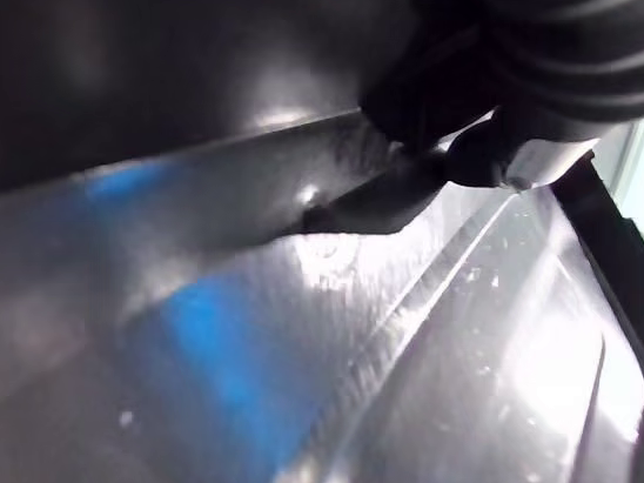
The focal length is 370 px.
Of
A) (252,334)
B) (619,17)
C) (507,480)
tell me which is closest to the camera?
(619,17)

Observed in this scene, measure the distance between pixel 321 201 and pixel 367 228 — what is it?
0.01 metres

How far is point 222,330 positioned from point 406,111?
64 millimetres

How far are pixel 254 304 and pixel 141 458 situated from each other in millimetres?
28

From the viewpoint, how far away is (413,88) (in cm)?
8.2

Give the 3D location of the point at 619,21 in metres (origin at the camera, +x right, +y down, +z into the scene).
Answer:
(0.035, -0.026, 0.044)

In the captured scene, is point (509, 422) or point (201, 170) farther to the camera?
point (509, 422)

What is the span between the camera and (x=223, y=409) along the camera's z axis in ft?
0.20

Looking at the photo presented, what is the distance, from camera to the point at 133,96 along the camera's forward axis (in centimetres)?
5.5

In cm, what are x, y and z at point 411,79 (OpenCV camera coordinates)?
(2.0, -3.5, 8.1)

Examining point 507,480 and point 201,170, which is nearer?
point 201,170

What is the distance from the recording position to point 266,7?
5.6cm

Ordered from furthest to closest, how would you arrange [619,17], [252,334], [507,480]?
[507,480]
[252,334]
[619,17]

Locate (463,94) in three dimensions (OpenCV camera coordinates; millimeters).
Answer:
(30, -31, 78)

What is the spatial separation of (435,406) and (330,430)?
31mm

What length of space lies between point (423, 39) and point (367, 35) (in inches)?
0.46

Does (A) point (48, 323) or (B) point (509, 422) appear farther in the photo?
(B) point (509, 422)

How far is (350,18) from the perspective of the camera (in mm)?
65

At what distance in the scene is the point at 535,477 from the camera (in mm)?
98

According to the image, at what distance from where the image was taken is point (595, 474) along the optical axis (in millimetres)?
115

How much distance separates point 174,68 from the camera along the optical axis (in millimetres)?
56

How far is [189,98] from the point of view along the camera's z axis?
0.198 ft

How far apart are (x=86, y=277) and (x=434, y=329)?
0.08 meters
